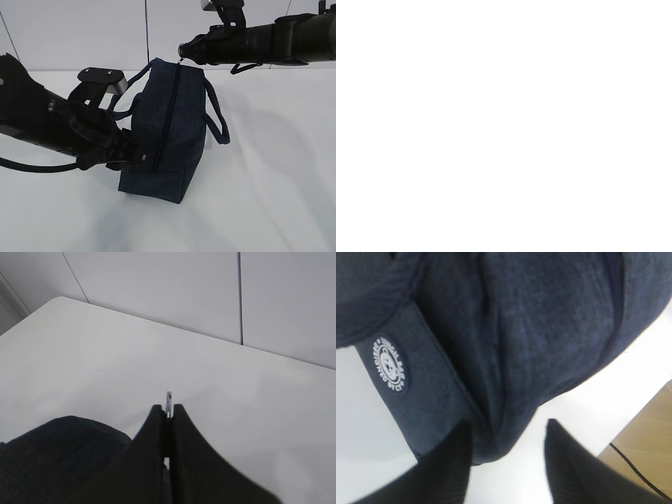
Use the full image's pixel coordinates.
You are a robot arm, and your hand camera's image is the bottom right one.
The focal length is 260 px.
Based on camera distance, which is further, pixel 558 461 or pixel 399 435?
pixel 399 435

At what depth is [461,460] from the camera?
9.4 centimetres

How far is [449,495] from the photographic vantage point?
78 millimetres

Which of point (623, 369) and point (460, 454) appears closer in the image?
point (460, 454)

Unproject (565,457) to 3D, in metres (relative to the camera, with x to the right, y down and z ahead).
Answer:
(0.020, 0.030, 0.087)

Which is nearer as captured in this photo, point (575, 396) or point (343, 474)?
point (343, 474)

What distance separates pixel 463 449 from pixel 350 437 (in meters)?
0.172

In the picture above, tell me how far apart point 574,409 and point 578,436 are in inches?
1.15

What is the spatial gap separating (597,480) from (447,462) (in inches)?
1.76

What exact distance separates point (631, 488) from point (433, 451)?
0.061m

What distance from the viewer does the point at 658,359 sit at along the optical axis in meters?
0.343

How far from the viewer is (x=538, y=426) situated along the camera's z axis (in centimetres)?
27.4

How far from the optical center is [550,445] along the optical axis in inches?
4.24

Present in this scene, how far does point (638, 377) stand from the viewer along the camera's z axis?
328 millimetres

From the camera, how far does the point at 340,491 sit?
21.1cm

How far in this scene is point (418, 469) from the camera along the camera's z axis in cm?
7.8

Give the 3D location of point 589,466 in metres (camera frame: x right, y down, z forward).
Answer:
(0.026, 0.030, 0.080)
